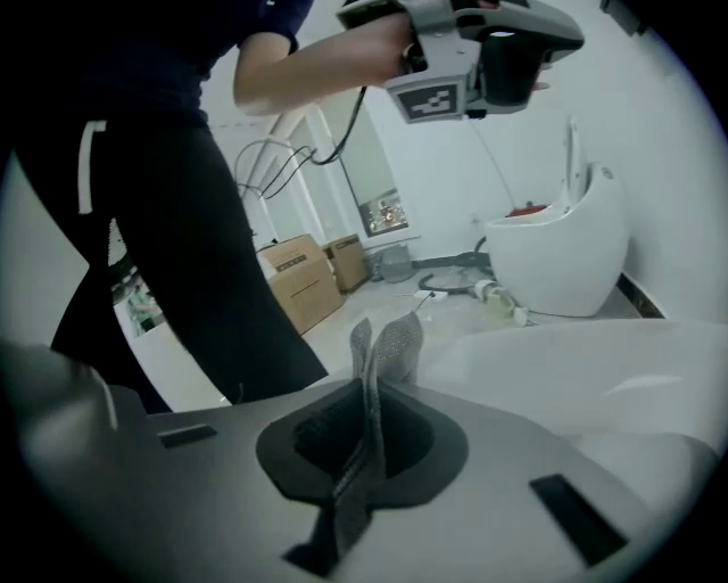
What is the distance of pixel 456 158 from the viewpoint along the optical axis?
1.171 metres

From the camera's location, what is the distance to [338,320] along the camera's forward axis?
52.75 inches

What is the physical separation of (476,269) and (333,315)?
130.1 cm

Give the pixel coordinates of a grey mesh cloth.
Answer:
(385, 349)

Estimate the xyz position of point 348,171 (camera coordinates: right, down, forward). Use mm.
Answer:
(-275, -1703, 2139)

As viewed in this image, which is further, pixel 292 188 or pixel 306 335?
pixel 292 188

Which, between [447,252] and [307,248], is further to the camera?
[447,252]

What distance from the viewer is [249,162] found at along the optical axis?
9.247 feet

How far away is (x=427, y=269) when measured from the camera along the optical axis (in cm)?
176.8

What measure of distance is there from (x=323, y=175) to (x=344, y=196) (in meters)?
0.490

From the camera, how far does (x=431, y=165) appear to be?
4.397 feet

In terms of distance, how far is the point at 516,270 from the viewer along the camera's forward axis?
2.077 ft

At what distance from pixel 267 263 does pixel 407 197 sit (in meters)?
1.471

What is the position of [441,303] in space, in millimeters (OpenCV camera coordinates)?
(472, 74, 1051)

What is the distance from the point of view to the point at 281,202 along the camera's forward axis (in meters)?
3.071

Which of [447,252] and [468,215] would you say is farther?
[447,252]

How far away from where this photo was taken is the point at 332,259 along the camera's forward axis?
176.8 cm

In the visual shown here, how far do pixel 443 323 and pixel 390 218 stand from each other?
5.209ft
